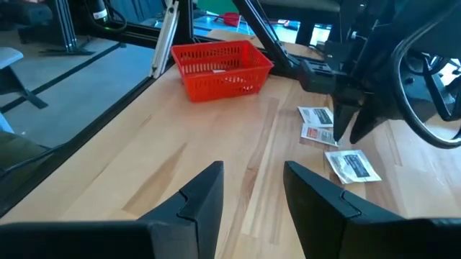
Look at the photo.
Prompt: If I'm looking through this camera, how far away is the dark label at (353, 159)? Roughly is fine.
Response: 32 centimetres

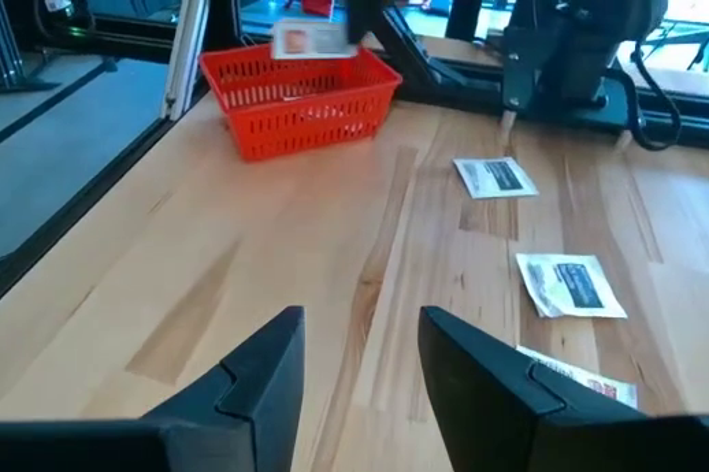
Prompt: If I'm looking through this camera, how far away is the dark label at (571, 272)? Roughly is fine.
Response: 30 centimetres

